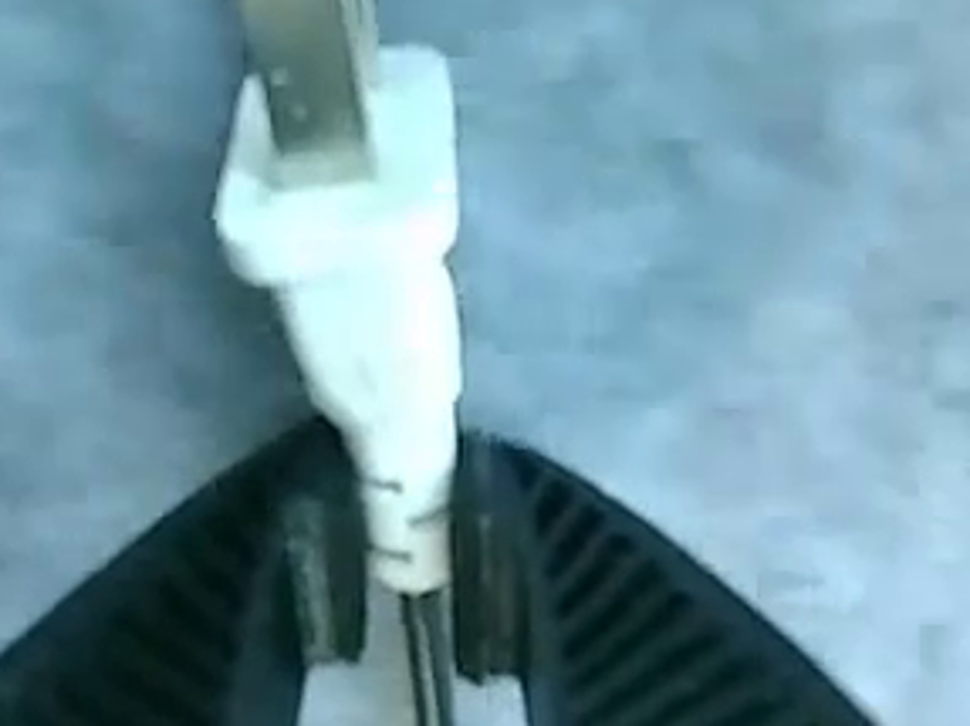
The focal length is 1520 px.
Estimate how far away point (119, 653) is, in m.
0.095
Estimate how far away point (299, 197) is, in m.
0.092
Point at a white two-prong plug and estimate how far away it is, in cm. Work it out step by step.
Pixel: (339, 167)
Edge pixels: (221, 236), (454, 236)
Size in the image = 454 - 221 = 233 px
Actual size ≈ 1.4 cm
Depth = focal length · actual size / size in the image = 1520 · 1.4 / 233 = 9.1 cm
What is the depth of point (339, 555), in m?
0.110
